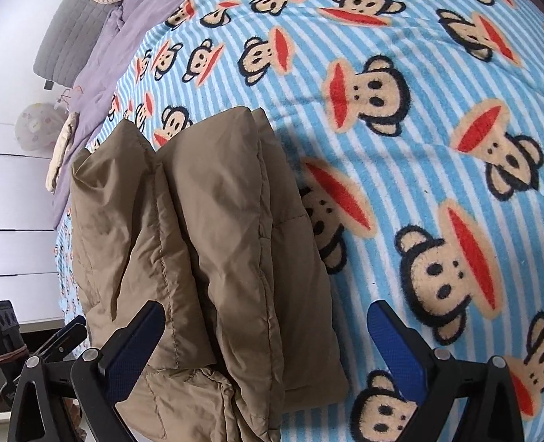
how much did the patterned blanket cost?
can't tell from the photo
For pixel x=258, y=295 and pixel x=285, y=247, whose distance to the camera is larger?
pixel x=285, y=247
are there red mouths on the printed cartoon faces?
yes, the cartoon faces have big red mouths.
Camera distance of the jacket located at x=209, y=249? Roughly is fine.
approximately 12 centimetres
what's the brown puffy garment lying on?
the blue striped monkey-print blanket
